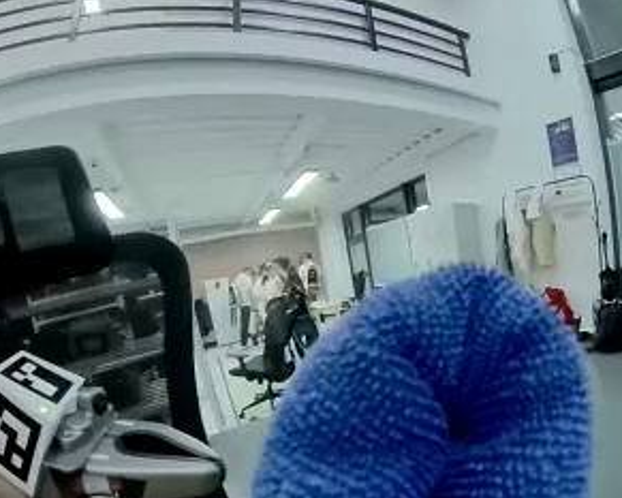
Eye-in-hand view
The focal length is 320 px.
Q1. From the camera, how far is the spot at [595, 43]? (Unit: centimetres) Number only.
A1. 226.6

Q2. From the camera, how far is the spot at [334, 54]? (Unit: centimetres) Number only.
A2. 252.6

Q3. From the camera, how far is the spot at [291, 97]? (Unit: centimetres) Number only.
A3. 249.4

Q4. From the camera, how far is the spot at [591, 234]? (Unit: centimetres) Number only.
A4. 220.5

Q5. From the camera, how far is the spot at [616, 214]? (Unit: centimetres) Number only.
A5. 221.7

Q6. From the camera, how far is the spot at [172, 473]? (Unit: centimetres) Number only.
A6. 20.8

